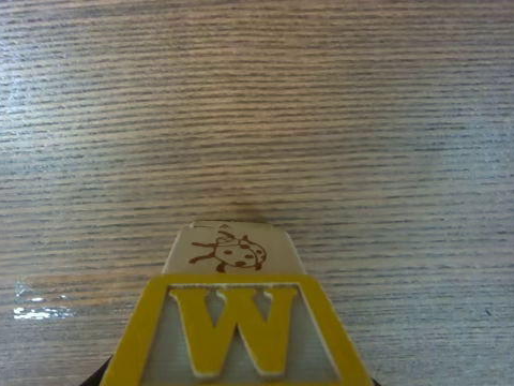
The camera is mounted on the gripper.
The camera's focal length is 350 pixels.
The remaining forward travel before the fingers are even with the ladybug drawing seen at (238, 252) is 0.9 centimeters.
